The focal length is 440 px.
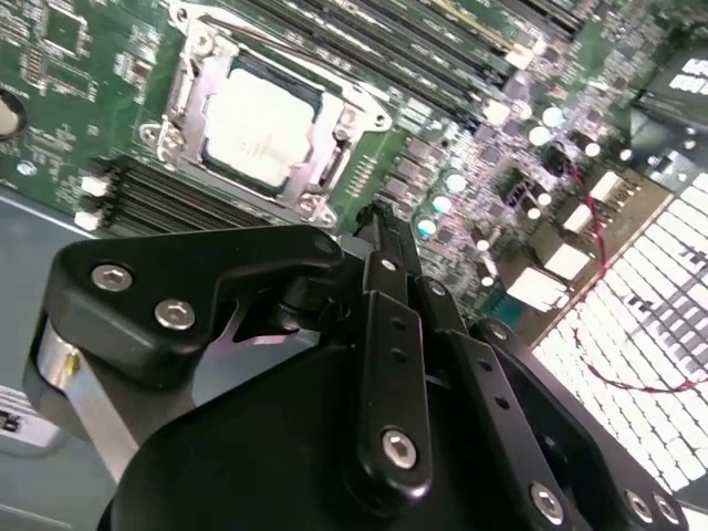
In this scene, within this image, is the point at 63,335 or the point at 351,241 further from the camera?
the point at 351,241

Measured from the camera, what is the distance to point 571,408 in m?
0.101

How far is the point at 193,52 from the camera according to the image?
186mm

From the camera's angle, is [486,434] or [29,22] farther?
[29,22]

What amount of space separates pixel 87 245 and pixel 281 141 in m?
0.135

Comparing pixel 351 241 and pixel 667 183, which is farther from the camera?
pixel 667 183

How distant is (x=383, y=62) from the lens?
0.616 feet

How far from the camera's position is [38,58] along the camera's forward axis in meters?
0.195

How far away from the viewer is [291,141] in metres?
0.201

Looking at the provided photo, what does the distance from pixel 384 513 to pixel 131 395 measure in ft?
0.142

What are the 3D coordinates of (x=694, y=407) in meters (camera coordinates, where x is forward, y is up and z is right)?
(0.137, -0.046, 0.108)

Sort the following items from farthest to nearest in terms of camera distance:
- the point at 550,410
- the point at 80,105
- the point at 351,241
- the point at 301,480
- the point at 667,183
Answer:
the point at 80,105, the point at 667,183, the point at 351,241, the point at 550,410, the point at 301,480

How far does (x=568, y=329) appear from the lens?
0.203 meters

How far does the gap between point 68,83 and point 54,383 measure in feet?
0.586

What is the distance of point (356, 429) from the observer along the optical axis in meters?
0.065

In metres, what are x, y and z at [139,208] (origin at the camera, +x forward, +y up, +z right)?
(0.227, 0.028, -0.111)

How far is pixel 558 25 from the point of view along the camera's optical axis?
0.171 metres

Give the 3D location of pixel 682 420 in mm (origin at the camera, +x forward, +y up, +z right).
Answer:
(139, -51, 105)

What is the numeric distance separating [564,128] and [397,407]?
7.06 inches

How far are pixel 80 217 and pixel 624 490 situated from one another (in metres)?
0.238

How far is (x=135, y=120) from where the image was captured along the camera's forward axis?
0.679ft

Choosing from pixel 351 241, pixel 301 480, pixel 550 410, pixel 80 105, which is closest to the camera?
pixel 301 480

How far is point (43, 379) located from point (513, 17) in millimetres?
199
